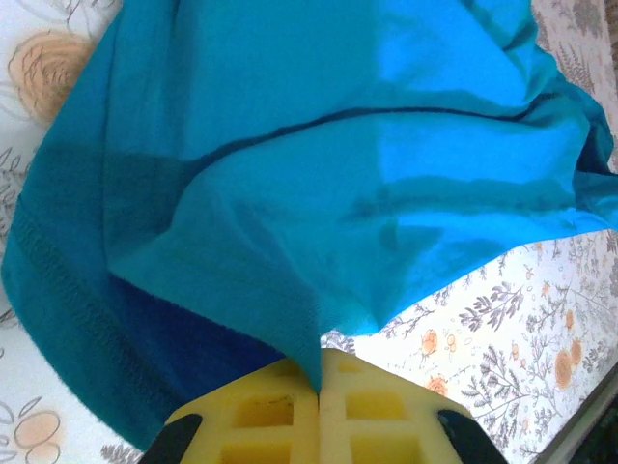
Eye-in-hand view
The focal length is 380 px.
The spot at pixel column 405, row 29 sits 233 millimetres from the camera.
Relative to the camera, the t-shirt at pixel column 319, row 174 sits at a depth of 204 millimetres.
The distance between the lens and the spot at pixel column 136, row 432 is 127 millimetres.
